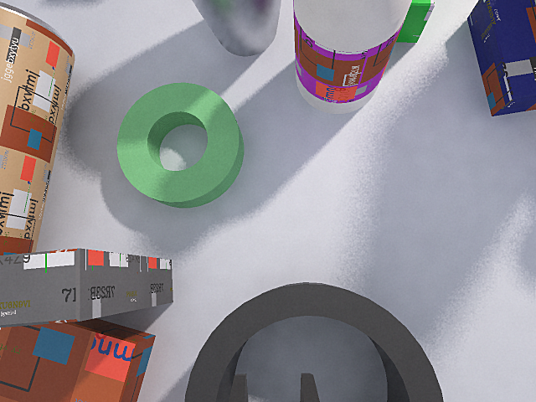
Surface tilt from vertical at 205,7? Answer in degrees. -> About 7 degrees.
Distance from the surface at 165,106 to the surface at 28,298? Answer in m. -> About 0.123m.
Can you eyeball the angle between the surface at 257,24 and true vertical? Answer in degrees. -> About 7 degrees.
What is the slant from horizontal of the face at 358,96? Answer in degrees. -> About 89 degrees.
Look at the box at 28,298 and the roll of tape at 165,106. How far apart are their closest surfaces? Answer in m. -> About 0.028m.
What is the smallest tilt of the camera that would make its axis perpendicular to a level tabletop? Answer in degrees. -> About 11 degrees.
